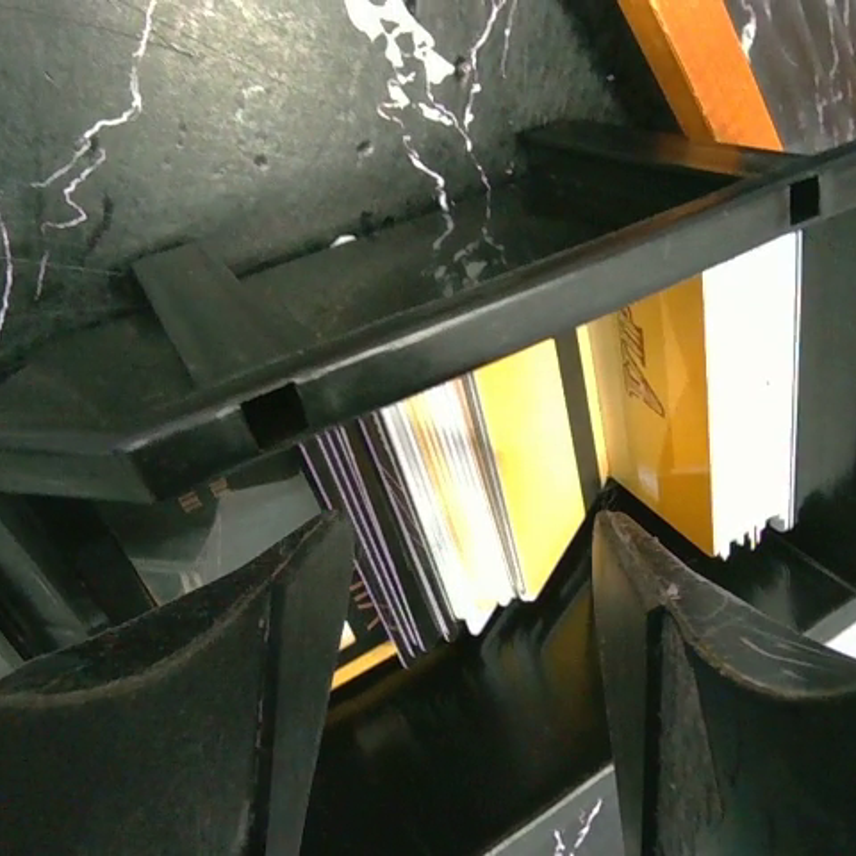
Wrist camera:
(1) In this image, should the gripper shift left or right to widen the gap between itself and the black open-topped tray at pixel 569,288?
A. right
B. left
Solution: B.
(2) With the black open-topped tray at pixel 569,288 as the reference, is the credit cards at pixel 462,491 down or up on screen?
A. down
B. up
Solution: A.
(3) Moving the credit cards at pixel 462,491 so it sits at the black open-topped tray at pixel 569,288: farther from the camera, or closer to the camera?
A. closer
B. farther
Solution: A.
